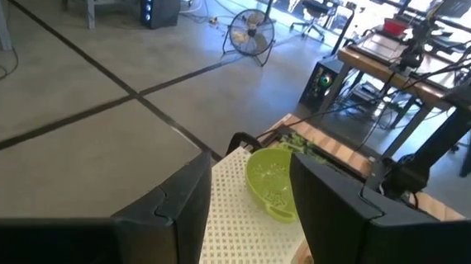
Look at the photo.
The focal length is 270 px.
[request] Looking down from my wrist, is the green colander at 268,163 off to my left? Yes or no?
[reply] No
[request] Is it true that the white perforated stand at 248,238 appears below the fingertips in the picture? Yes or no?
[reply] Yes
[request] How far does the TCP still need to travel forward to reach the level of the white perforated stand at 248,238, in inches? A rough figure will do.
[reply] 10 inches
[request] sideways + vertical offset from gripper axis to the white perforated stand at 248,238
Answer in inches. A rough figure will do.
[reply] 1 inch to the right / 11 inches down
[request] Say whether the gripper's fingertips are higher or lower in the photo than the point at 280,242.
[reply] Higher
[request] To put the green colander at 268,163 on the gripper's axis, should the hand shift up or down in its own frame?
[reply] Down
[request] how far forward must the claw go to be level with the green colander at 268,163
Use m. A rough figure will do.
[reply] 0.38 meters
